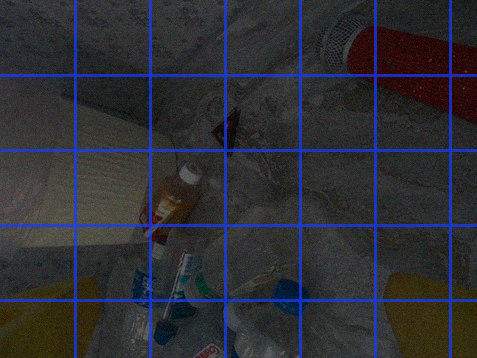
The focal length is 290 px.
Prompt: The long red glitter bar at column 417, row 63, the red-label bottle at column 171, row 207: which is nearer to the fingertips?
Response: long red glitter bar

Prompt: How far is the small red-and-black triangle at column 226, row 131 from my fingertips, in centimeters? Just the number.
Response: 32.8

